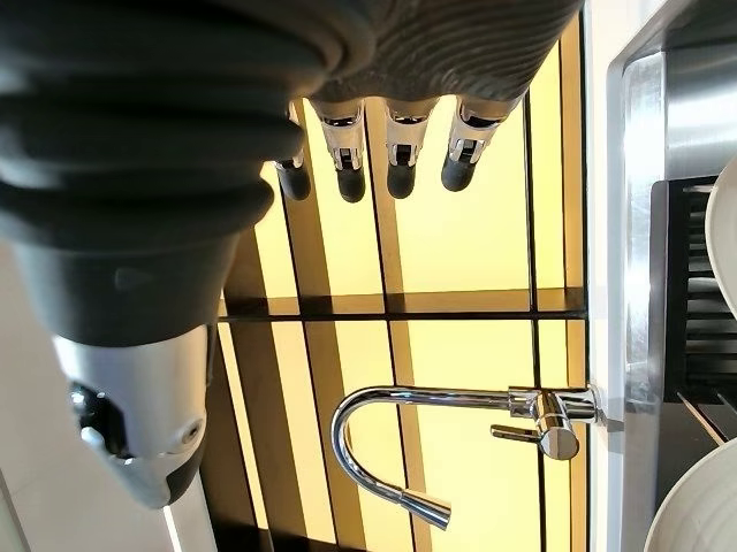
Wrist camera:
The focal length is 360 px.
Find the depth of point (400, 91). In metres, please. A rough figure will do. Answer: About 0.09 metres from the camera.
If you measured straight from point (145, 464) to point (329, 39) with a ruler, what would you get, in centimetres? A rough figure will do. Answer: My estimate is 9 centimetres.
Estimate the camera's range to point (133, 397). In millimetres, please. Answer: About 65 millimetres.
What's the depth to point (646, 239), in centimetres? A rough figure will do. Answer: It's about 35 centimetres away.
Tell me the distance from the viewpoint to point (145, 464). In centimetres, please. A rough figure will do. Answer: Roughly 7 centimetres from the viewpoint.
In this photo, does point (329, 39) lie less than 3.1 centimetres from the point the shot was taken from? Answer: No
